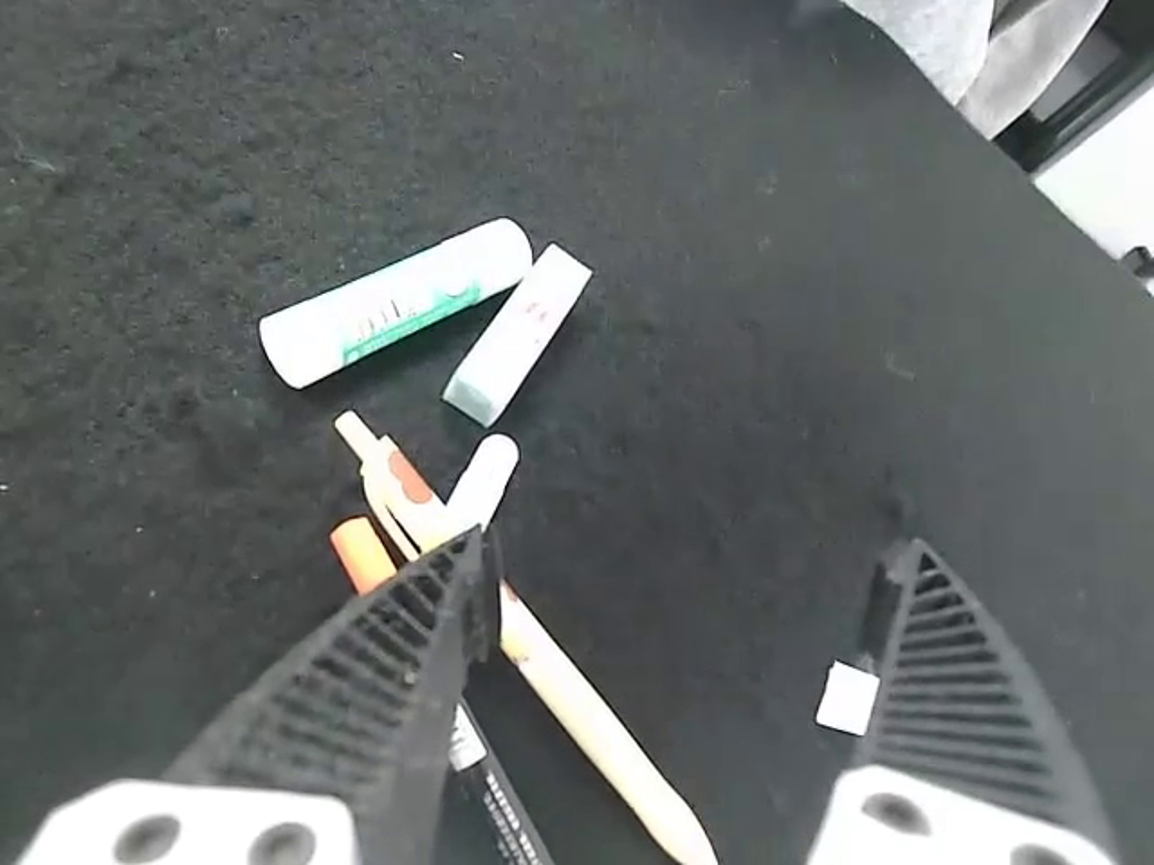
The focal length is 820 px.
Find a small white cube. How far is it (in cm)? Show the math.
Location: (850, 698)
Edges: (839, 730), (856, 669)
Size in the image = √((856 − 839)² + (730 − 669)²) = 63 px
Real size ≈ 1.9 cm
Depth = focal length × real size / size in the image = 820 × 1.9 / 63 = 24.7 cm
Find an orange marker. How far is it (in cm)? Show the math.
Location: (361, 550)
Edges: (341, 563), (383, 542)
Size in the image = √((383 − 341)² + (563 − 542)²) = 47 px
Real size ≈ 1.1 cm
Depth = focal length × real size / size in the image = 820 × 1.1 / 47 = 19.2 cm
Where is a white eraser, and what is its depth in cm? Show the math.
Location: (516, 334)
Edges: (494, 319), (542, 351)
Size in the image = √((542 − 494)² + (351 − 319)²) = 58 px
Real size ≈ 1.6 cm
Depth = focal length × real size / size in the image = 820 × 1.6 / 58 = 22.6 cm
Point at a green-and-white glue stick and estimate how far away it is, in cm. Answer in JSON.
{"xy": [397, 300], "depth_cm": 22.6}
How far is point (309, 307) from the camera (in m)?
0.218
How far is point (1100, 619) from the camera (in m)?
0.284
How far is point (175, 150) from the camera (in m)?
0.244
